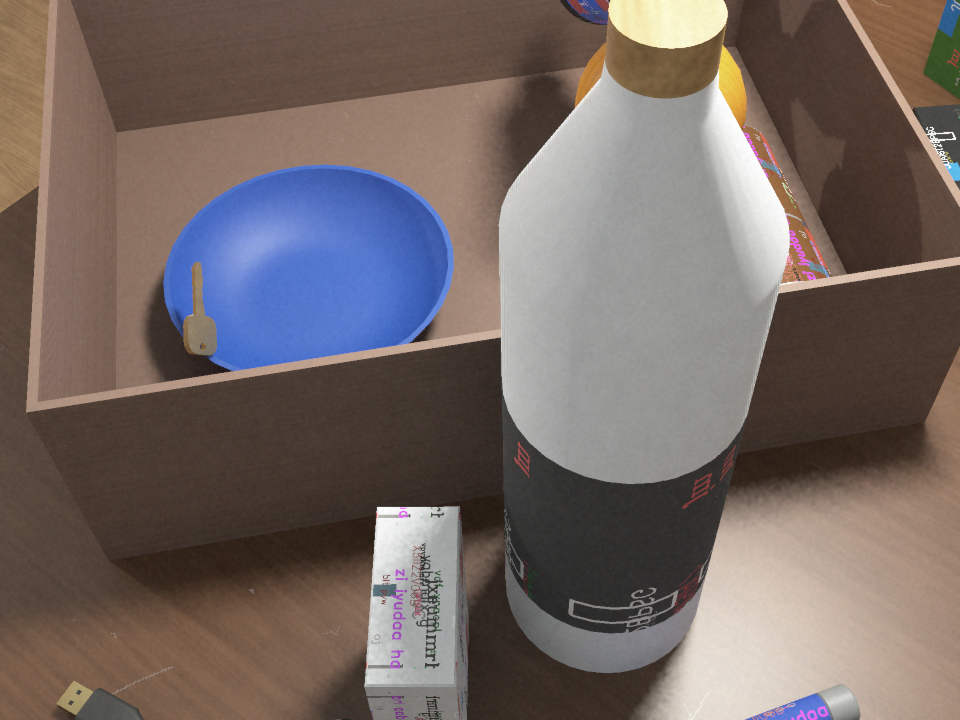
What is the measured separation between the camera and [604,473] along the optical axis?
40.4cm

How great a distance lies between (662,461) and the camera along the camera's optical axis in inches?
15.66

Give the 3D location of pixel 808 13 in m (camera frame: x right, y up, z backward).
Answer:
(0.177, 0.186, -0.658)

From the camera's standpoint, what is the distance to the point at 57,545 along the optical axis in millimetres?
576

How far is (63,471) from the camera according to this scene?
0.51m

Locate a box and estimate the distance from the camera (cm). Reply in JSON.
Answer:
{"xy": [418, 616], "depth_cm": 44.1}

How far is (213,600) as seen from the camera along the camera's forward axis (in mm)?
556

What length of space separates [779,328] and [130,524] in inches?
11.78

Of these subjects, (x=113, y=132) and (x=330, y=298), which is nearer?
(x=330, y=298)

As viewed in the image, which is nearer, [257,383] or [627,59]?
[627,59]

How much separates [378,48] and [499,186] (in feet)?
0.38

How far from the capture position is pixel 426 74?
0.75 m

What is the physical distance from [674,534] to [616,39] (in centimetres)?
19.9

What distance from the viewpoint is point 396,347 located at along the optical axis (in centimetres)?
49.0

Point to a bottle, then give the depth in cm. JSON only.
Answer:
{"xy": [631, 341], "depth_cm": 34.8}

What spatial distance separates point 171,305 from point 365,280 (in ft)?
0.34

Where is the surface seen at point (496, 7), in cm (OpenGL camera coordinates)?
(1.0, 20.9, -72.5)

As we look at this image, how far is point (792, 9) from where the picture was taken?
67.9 centimetres

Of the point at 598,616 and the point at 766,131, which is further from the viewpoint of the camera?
the point at 766,131
